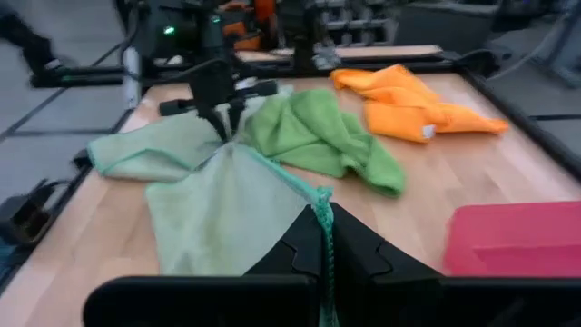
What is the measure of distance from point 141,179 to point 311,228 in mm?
424

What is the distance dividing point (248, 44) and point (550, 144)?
2.018 meters

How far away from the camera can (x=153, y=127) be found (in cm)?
50.6

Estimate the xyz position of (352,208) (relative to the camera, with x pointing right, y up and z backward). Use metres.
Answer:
(0.081, -0.058, -0.389)

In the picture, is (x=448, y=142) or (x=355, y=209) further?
(x=448, y=142)

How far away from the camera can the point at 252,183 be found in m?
0.398

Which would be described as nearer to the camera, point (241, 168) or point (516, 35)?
point (241, 168)

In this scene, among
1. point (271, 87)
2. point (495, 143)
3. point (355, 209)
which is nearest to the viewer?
point (355, 209)

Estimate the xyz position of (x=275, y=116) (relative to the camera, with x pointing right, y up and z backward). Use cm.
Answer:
(-2.8, 8.3, -50.6)

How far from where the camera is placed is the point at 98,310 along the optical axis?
0.036m

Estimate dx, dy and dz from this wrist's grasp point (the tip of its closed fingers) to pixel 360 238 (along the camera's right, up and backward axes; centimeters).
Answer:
(0.7, 0.0, 3.4)

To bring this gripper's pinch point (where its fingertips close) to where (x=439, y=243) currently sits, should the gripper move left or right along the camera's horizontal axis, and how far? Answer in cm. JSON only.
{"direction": "right", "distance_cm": 16.4}

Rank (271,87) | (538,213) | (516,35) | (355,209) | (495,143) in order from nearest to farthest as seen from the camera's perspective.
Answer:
1. (538,213)
2. (355,209)
3. (271,87)
4. (495,143)
5. (516,35)

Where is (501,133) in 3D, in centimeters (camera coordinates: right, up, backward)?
(36.2, 5.5, -50.1)

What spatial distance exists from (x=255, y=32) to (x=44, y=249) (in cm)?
214.8

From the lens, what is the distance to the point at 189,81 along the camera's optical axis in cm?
38.7

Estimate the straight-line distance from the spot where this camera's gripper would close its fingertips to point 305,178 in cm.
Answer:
32.4

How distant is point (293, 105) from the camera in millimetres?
533

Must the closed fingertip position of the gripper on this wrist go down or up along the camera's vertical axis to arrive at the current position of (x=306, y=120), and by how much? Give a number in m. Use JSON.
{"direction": "up", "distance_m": 0.096}

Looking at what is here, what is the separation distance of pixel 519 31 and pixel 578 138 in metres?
1.371

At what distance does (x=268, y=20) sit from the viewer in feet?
7.562

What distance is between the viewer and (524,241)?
329 mm

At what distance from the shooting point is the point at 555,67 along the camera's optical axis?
248.2cm

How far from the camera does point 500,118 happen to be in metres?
0.536

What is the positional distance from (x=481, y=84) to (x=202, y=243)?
0.627 meters

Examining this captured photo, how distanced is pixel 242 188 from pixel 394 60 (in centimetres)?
53.2

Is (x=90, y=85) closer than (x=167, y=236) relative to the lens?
No
